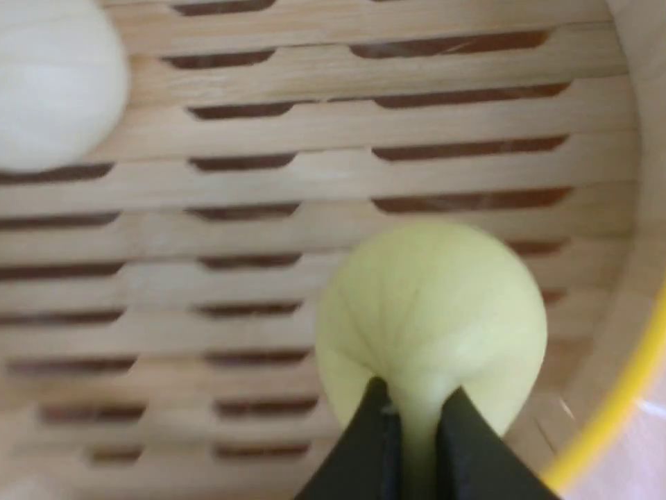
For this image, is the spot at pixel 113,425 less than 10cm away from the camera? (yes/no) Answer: no
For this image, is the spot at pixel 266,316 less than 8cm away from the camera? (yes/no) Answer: no
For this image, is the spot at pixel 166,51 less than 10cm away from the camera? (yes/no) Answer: no
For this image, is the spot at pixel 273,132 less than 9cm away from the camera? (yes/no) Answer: no
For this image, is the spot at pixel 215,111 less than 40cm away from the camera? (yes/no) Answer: yes
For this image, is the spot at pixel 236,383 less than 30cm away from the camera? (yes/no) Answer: yes
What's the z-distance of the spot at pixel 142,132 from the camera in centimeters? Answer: 17.8cm
